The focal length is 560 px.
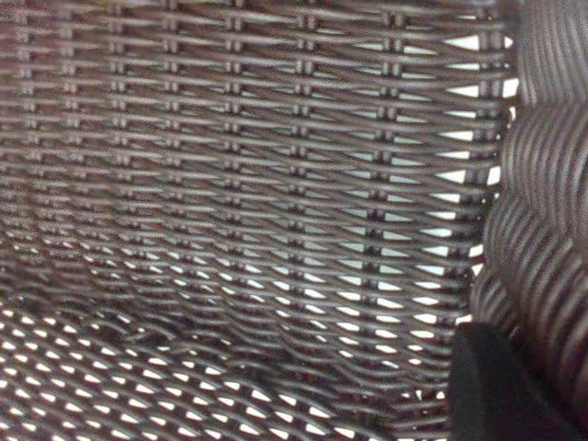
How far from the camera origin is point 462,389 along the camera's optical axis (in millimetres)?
112

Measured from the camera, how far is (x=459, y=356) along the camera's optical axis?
117 mm

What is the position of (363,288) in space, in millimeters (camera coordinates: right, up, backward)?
(25, -21, -184)

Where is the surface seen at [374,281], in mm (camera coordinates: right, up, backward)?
(28, -18, -183)

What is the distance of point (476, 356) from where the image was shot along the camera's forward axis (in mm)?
107

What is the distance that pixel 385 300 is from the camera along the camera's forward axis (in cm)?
18.5

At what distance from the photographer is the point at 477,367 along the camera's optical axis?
104 mm

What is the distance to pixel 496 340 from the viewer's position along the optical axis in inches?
4.49

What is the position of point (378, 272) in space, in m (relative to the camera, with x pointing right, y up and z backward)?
(0.029, -0.015, -0.180)

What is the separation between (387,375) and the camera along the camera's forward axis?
0.621ft

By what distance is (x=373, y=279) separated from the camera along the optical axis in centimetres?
18.2

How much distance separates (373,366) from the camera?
0.190 meters
